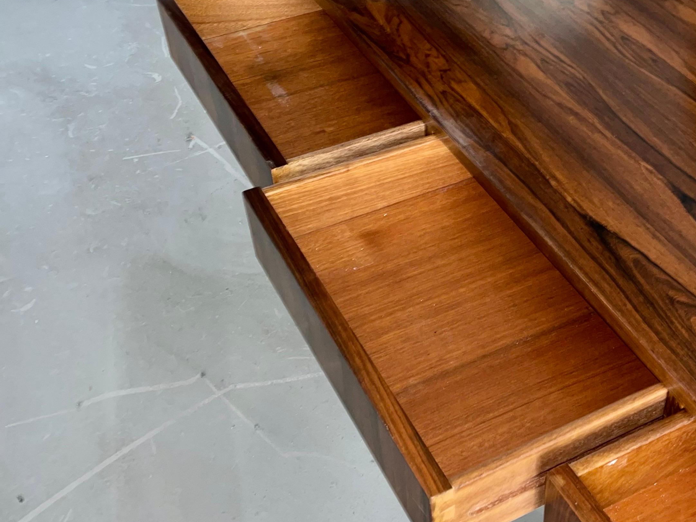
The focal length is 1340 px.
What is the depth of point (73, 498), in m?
2.126
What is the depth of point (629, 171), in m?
1.691
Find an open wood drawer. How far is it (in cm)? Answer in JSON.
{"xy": [447, 337], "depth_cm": 165.3}
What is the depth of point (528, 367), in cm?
163.1
